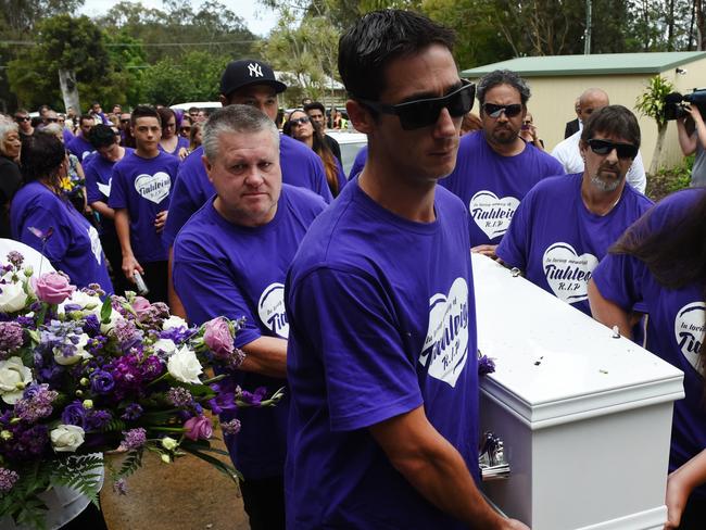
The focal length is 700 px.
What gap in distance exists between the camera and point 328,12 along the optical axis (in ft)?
128

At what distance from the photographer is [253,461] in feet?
7.93

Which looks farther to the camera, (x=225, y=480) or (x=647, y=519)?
(x=225, y=480)

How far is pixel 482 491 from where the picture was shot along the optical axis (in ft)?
5.82

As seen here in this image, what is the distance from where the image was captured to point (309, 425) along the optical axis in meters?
1.52

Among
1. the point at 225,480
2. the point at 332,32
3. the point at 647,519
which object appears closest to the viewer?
the point at 647,519

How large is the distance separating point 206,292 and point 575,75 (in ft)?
54.9

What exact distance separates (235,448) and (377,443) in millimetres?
1144

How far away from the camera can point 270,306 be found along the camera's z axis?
231 centimetres

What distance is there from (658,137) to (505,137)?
1234cm

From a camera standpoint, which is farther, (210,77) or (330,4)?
(210,77)

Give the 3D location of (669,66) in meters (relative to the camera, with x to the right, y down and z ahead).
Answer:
(7.38, -4.62, 16.34)

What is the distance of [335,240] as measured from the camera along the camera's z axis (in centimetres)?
135

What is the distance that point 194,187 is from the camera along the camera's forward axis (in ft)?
11.0

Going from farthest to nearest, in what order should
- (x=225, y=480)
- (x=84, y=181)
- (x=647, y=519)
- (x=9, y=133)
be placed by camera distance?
(x=84, y=181)
(x=9, y=133)
(x=225, y=480)
(x=647, y=519)

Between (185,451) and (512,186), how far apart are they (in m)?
2.57

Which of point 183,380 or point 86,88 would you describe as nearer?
point 183,380

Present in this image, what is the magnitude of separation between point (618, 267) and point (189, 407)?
4.26 feet

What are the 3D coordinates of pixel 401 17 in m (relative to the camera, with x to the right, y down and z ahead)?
(0.09, -0.48, 1.36)

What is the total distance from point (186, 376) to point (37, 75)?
46467 mm

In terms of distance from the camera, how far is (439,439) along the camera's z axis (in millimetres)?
1368

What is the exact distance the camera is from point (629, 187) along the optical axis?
2943 millimetres

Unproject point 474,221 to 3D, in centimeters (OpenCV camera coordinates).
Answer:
(67, -24, 385)
